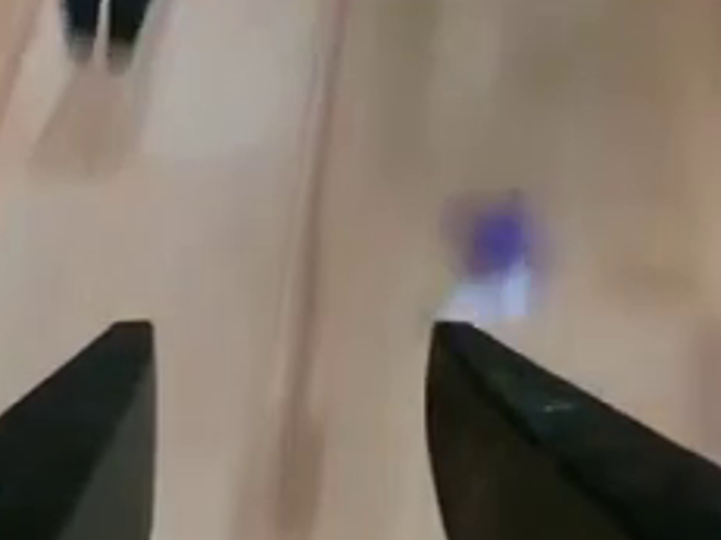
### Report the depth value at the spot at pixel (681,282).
0.301 metres.

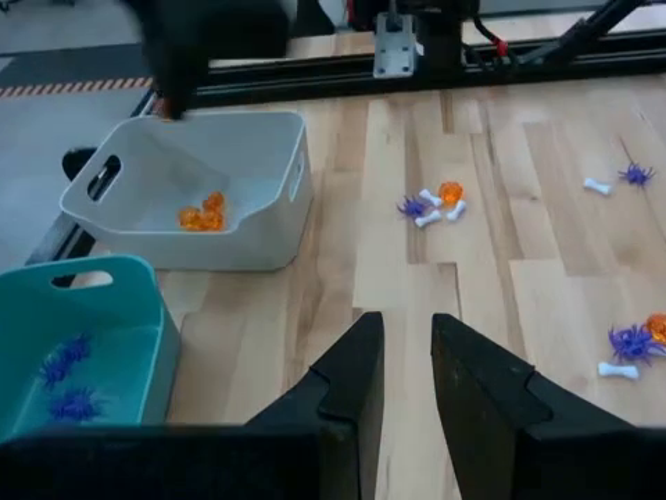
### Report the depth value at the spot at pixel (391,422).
0.302 metres.

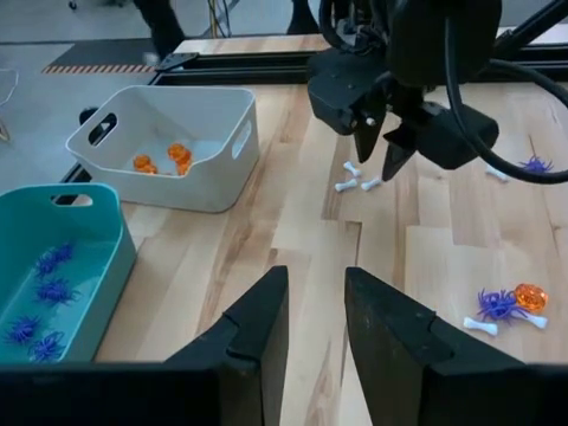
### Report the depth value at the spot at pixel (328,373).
0.296 metres.

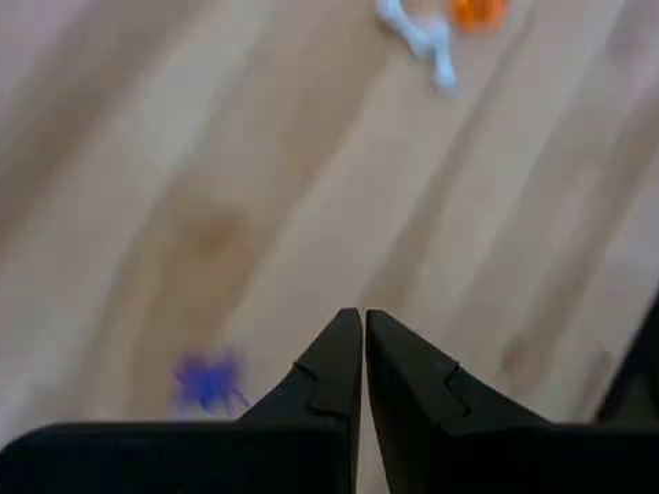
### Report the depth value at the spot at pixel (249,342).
0.161 metres.

